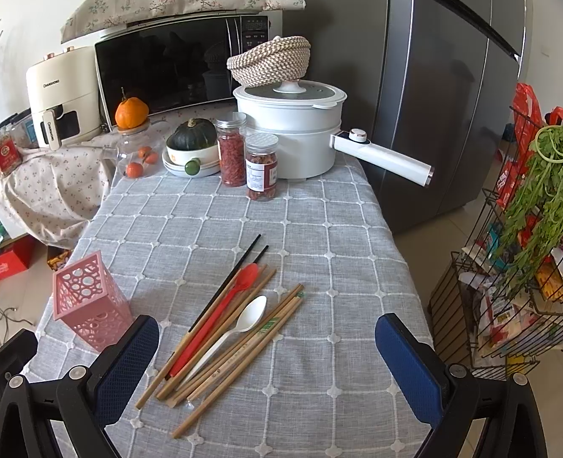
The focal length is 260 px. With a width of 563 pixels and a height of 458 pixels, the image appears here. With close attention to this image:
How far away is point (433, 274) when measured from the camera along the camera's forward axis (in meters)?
0.743

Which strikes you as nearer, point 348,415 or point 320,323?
point 348,415

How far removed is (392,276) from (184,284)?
0.308 metres

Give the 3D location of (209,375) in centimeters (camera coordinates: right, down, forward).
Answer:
(-7.9, 16.3, 25.0)

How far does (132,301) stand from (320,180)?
425mm

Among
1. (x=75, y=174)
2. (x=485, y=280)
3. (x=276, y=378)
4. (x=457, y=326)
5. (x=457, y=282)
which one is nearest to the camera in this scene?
(x=276, y=378)

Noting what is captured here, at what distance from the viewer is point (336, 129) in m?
0.491

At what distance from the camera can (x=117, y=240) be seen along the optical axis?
0.402 m

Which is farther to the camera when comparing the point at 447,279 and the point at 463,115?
the point at 463,115

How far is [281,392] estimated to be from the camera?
0.243m

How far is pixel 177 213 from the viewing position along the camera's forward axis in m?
0.459

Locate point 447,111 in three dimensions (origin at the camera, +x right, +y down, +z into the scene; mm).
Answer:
(463, -328, 563)

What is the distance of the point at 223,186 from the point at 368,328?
15.19 inches

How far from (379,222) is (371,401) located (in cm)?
31.0

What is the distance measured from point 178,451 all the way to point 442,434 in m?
0.270

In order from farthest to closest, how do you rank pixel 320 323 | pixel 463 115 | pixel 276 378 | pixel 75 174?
pixel 463 115 → pixel 75 174 → pixel 320 323 → pixel 276 378

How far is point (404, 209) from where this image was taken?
759 mm

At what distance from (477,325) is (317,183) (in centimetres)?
44.4

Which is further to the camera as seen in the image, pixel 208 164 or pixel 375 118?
pixel 375 118

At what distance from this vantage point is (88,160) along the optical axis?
542mm

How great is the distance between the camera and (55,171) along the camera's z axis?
50.3cm

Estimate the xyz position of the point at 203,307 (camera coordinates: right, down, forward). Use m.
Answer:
(-0.103, 0.104, 0.322)

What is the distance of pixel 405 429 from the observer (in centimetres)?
19.7
